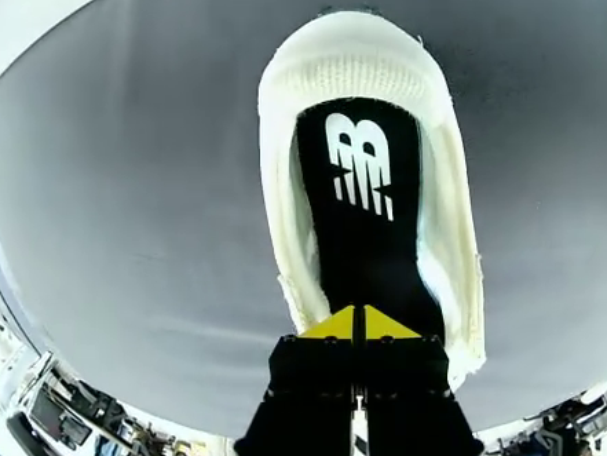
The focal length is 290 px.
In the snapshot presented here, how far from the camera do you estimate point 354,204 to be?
145 millimetres

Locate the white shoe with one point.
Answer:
(453, 236)

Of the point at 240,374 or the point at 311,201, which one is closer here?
the point at 311,201

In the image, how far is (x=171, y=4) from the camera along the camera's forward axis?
136 mm

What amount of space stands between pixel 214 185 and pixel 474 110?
0.584 feet

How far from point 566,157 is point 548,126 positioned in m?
0.034

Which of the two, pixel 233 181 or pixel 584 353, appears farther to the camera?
pixel 584 353

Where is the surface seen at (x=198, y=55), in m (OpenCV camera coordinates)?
(-0.072, -0.105, 0.152)

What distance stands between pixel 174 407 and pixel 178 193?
43.9 centimetres

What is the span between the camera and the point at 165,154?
187mm

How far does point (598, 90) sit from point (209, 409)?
0.612m

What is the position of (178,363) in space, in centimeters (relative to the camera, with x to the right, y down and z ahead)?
(-16.7, 17.2, 31.9)

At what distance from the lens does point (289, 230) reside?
10.9 centimetres

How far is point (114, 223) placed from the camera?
225 millimetres

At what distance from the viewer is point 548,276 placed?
19.5cm

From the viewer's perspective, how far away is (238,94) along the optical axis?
0.161 m

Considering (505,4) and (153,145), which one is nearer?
(505,4)

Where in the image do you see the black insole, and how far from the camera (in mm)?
(362, 207), 144 mm

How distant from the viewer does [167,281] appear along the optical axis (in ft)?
0.808
